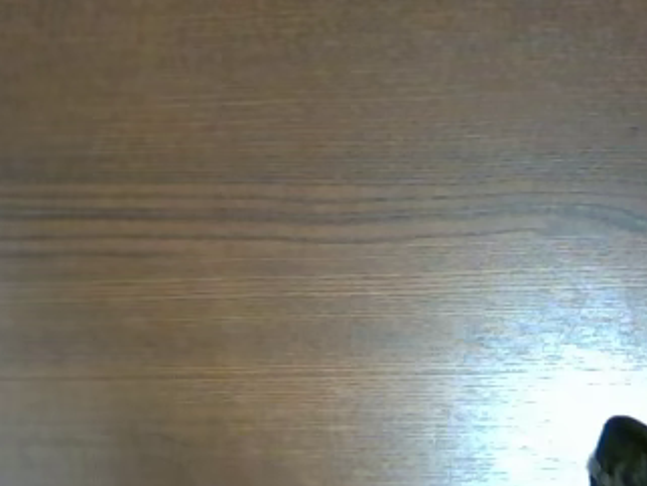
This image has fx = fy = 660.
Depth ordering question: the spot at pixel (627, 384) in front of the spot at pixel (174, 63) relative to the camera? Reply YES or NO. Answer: NO
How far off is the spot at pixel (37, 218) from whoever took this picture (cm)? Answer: 31.1 cm
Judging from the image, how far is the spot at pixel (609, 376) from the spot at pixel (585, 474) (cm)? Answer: 6.0 cm
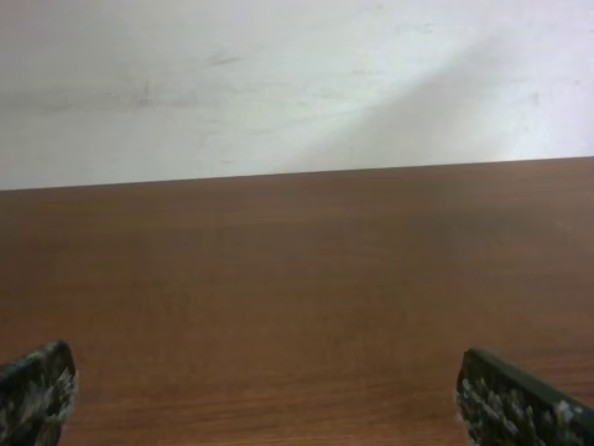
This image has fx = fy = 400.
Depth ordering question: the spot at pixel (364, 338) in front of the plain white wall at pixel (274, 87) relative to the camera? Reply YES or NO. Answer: YES
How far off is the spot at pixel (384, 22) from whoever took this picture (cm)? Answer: 54.0 cm
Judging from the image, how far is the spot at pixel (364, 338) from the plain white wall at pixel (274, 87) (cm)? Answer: 38.1 cm
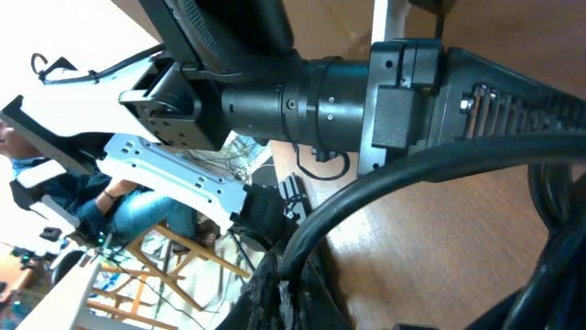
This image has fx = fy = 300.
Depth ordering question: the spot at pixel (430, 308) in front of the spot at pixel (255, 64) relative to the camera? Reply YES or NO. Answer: NO
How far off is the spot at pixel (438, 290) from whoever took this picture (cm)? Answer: 35.3 cm
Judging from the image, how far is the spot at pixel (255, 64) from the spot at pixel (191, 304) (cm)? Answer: 216.3 cm
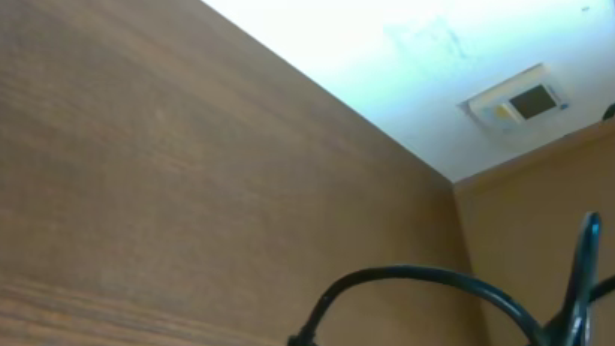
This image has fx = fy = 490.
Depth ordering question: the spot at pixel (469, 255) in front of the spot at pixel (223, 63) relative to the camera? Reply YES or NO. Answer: NO
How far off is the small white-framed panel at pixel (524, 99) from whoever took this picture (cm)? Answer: 81.0 cm
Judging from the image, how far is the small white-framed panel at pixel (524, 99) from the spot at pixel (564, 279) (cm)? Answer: 32.1 cm
